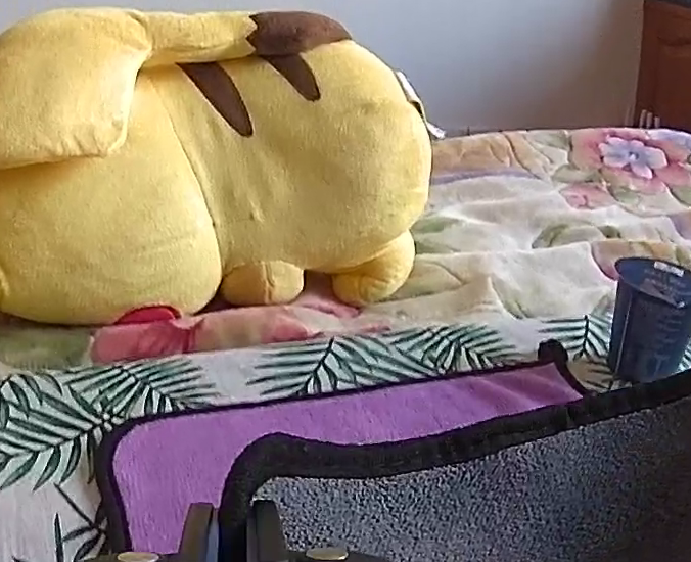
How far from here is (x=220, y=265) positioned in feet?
1.805

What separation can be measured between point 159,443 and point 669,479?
0.247 meters

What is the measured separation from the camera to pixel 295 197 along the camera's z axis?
554 mm

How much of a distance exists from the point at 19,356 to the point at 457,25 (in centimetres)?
142.0

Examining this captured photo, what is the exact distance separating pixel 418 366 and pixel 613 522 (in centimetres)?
26.7

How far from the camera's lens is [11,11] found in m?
1.331

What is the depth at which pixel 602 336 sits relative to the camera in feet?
1.718

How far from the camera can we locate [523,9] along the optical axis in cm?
168.6

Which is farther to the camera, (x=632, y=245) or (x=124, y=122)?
(x=632, y=245)

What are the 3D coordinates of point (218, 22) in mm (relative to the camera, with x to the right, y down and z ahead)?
(-89, -192, 536)

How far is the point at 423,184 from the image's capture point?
1.969 feet

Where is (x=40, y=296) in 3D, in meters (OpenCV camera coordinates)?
(-0.202, 0.009, 0.478)

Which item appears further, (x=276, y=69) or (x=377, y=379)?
(x=276, y=69)

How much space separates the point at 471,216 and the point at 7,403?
0.528 meters

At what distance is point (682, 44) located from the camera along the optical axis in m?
1.676

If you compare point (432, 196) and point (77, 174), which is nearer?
point (77, 174)

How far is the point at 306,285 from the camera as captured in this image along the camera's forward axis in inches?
24.18

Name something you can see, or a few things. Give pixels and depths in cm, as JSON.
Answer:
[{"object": "towel", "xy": [590, 516], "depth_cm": 20.1}]
